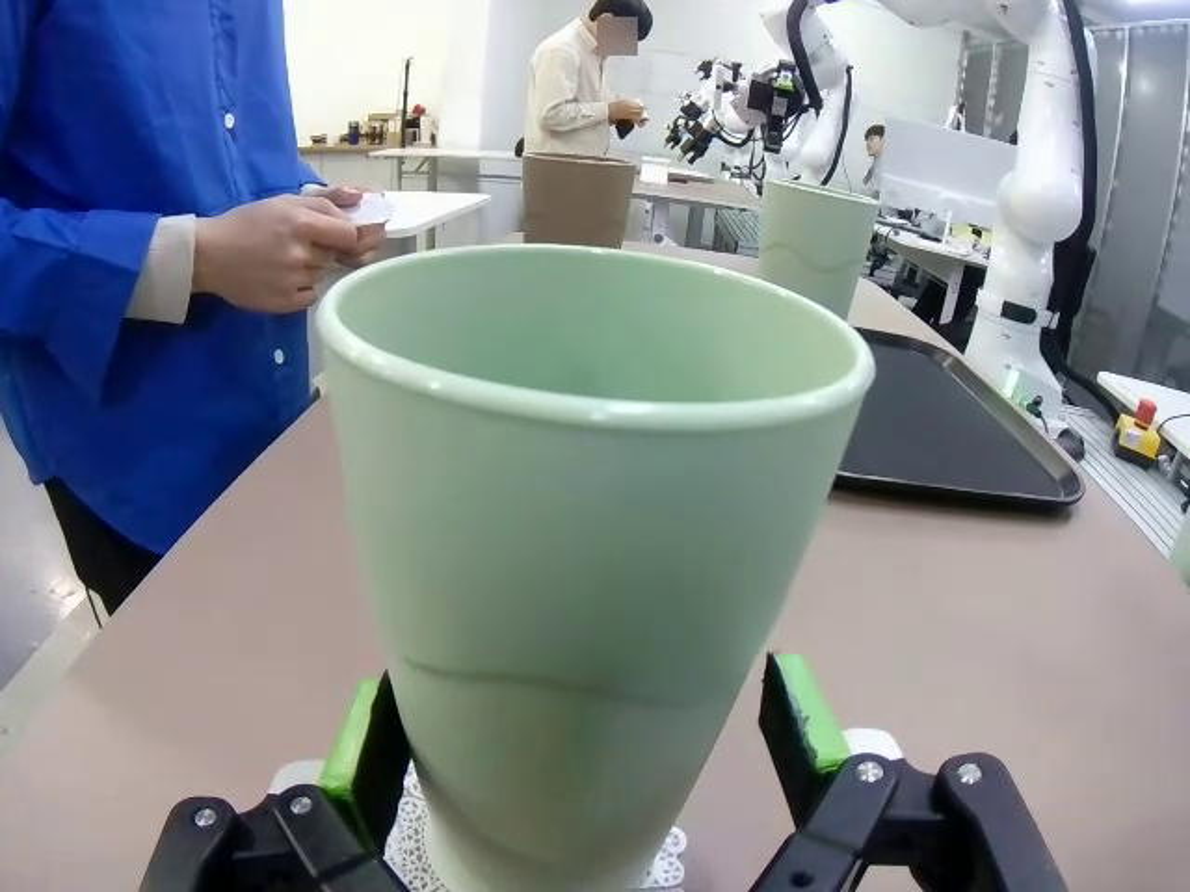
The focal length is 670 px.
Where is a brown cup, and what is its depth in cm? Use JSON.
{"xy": [579, 199], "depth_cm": 45.5}
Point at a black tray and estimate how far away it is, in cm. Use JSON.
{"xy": [938, 437], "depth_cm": 46.8}
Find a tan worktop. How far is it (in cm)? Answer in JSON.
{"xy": [1044, 632], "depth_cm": 27.9}
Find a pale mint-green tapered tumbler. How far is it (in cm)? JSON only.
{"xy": [595, 519], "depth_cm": 7.3}
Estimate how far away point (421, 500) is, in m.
0.078
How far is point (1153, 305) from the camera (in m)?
2.651
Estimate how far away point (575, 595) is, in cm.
7.8
